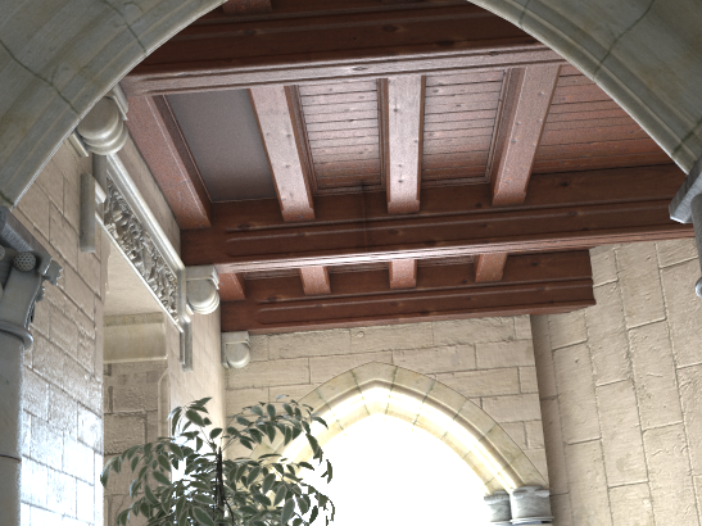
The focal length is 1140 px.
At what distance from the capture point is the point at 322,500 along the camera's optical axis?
3148 mm

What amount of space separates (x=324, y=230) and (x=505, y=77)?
157 cm

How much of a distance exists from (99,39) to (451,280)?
5.71 metres

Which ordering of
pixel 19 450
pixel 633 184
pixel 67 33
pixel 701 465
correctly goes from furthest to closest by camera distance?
pixel 701 465, pixel 633 184, pixel 67 33, pixel 19 450

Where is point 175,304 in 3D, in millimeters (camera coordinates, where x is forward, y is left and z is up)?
(5968, 921, -219)

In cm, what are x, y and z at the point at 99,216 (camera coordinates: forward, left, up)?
(445, 98, 18)

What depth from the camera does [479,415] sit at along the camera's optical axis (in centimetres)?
765

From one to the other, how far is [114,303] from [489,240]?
2.10 meters

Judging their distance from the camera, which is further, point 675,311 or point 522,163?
point 675,311

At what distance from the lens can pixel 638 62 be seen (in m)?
2.18

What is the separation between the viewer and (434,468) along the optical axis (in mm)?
9407

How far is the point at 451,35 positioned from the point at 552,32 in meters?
1.94

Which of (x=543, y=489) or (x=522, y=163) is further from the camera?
(x=543, y=489)

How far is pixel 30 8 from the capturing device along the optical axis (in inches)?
86.4

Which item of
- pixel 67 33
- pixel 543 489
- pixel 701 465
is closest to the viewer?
pixel 67 33

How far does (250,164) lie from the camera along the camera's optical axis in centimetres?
600

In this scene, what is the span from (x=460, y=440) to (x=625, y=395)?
116cm

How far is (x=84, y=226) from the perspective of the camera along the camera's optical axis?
422 cm

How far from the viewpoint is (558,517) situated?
7645 mm

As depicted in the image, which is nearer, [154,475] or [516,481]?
[154,475]

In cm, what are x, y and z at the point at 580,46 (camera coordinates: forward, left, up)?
(225, -46, 43)

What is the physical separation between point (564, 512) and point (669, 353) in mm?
1314

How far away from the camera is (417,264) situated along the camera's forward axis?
7.84 m
